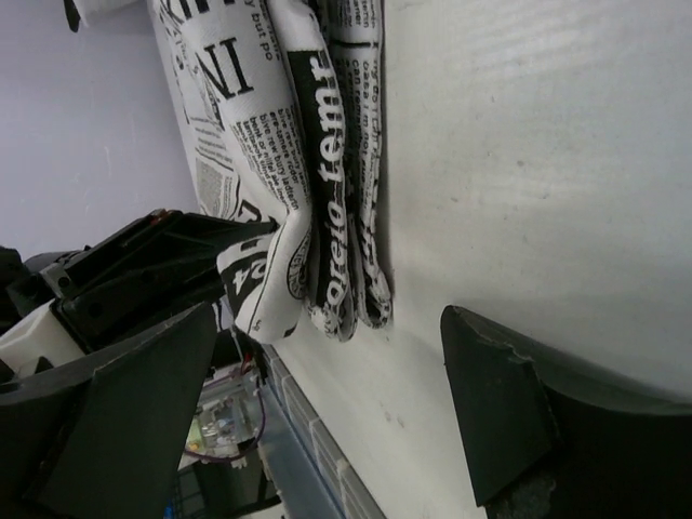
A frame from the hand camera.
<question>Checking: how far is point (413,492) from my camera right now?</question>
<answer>Depth: 0.22 metres.</answer>
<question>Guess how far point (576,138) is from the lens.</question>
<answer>Somewhere near 0.09 metres.</answer>
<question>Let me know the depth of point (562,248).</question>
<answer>About 0.10 metres.</answer>
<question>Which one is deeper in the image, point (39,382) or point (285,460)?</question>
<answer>It's point (285,460).</answer>
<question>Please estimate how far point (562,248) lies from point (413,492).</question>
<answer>Just about 0.18 metres.</answer>
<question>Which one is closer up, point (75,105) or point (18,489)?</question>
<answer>point (18,489)</answer>
